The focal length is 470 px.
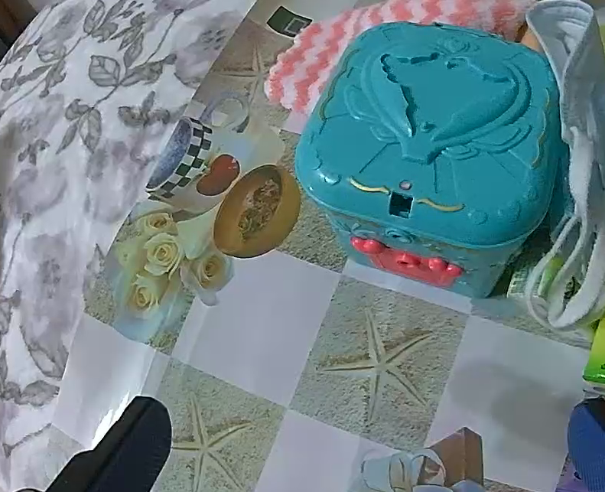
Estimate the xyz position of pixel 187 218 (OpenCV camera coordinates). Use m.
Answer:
(-0.060, -0.014, 0.238)

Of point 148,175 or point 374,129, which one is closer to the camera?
point 374,129

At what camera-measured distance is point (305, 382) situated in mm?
202

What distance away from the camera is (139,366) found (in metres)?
0.217

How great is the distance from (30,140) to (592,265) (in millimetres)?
378

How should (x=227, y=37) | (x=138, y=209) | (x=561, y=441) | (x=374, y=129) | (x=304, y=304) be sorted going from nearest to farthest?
(x=374, y=129) < (x=561, y=441) < (x=304, y=304) < (x=138, y=209) < (x=227, y=37)

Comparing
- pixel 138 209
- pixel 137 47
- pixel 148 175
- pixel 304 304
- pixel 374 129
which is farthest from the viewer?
pixel 137 47

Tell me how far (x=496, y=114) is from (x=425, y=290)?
0.095m

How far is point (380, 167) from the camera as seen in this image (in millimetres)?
135

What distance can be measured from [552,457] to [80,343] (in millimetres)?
233

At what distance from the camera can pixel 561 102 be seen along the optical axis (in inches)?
4.72

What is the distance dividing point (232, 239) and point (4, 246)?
0.190m

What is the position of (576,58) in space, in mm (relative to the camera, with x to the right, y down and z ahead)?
(85, -62, 124)

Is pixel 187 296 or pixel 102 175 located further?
pixel 102 175

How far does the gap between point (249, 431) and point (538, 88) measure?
180 millimetres

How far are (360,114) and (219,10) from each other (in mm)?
238

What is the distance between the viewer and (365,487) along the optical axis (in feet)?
0.583

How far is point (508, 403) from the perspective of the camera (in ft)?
0.575

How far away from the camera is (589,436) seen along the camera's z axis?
0.086 meters

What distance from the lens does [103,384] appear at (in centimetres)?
21.8

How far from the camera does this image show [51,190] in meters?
0.293

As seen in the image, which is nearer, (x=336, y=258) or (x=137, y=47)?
(x=336, y=258)

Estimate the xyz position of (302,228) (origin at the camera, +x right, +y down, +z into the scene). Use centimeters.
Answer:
(0.0, -0.8, 22.8)
